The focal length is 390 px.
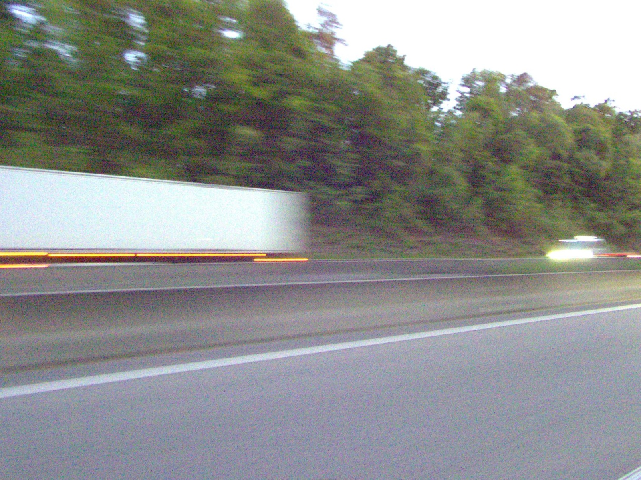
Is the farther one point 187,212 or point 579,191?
point 579,191

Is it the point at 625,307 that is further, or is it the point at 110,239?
the point at 110,239

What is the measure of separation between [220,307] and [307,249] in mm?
13496

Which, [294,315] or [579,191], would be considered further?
[579,191]

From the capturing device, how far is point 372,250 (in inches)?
1415

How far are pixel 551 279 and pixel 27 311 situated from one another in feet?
34.4

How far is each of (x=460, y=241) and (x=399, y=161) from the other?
11870 millimetres

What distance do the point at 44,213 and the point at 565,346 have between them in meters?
15.9

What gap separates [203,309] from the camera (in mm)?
5537

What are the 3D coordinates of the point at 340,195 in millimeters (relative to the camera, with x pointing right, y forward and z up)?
(2047, 40648, 4424)

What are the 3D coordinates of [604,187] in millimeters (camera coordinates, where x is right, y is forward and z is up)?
(49561, 67777, 8860)

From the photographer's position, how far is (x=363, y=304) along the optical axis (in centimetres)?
690

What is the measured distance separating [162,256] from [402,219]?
31.6 meters

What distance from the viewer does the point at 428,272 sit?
406 inches

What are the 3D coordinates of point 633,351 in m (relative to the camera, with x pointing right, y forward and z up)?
(4.59, 5.69, -1.57)

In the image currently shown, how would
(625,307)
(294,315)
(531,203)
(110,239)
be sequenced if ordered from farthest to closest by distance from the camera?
(531,203), (110,239), (625,307), (294,315)

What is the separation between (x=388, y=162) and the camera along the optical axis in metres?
47.0

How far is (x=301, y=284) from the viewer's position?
7.54 m

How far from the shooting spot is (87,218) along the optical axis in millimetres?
14729

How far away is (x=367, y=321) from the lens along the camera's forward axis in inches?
266

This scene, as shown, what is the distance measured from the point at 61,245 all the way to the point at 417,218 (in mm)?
37070

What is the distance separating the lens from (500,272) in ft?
35.6

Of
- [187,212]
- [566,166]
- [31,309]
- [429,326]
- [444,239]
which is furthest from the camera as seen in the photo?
[566,166]
